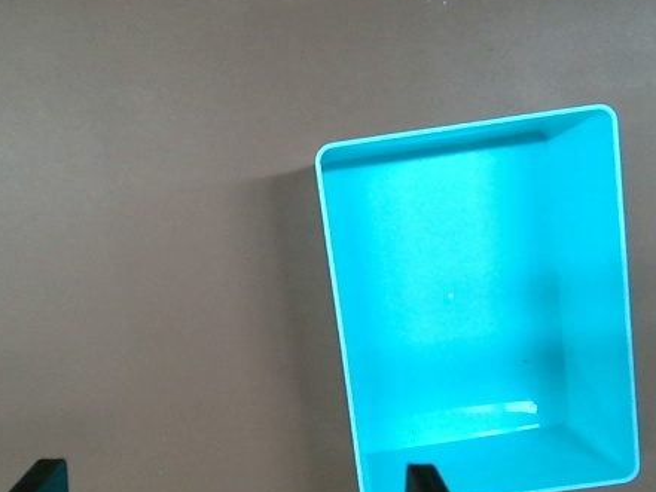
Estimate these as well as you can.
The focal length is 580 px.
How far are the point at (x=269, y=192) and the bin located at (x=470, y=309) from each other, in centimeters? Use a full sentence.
As the crow flies, the point at (x=269, y=192) to the bin located at (x=470, y=309) is 23.4 cm.
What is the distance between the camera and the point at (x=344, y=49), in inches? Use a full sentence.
The camera sees the point at (x=344, y=49) at a depth of 22.1 in.
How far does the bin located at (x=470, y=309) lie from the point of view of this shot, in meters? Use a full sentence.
The range from the camera to the bin located at (x=470, y=309) is 0.594 m.
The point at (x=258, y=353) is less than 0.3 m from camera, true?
no
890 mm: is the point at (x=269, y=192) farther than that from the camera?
no
